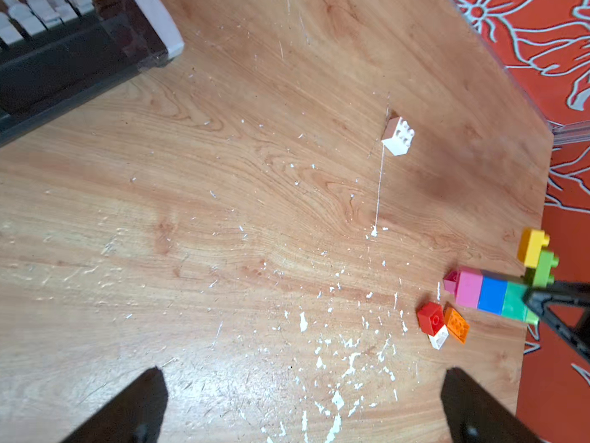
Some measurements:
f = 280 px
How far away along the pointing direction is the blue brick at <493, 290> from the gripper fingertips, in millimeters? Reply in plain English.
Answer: Along the tool axis, the blue brick at <493, 290> sits beyond the tool tip by 156 mm.
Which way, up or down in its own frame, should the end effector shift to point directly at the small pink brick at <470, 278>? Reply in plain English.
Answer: In the gripper frame, pointing straight at the small pink brick at <470, 278> requires the gripper to move down.
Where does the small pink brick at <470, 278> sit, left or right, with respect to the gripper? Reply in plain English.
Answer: Measured against the claw, the small pink brick at <470, 278> lies right.
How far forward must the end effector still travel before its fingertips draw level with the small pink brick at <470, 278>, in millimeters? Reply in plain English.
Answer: Only counting the approach direction, the small pink brick at <470, 278> is forward of the fingertip plane by 167 mm.
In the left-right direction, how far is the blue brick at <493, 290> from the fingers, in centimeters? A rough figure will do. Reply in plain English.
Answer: To line the gripper up with the blue brick at <493, 290>, it needs to move 19 cm right.
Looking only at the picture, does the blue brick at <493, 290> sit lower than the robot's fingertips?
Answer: No.
